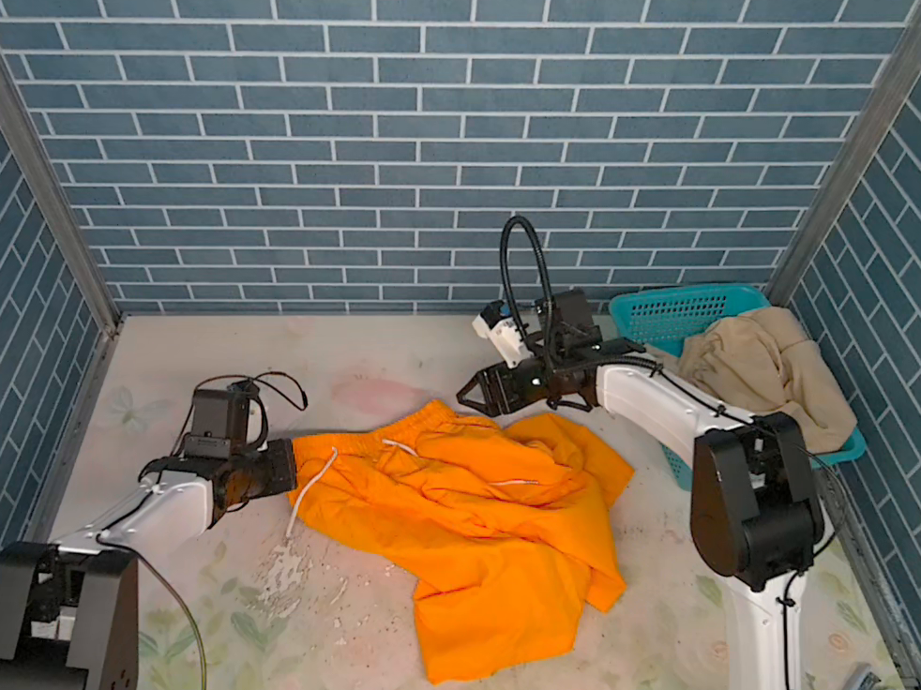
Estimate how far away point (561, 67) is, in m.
0.937
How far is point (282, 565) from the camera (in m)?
0.939
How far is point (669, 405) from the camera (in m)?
0.662
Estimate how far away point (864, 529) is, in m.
1.024
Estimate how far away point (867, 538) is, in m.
1.017
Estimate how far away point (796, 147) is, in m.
1.032
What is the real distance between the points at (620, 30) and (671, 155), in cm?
21.4
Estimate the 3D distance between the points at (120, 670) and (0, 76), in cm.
84.1
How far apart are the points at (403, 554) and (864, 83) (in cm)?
90.5
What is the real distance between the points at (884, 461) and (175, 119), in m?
1.121
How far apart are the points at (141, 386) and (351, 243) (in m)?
0.425
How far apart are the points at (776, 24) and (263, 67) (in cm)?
67.8
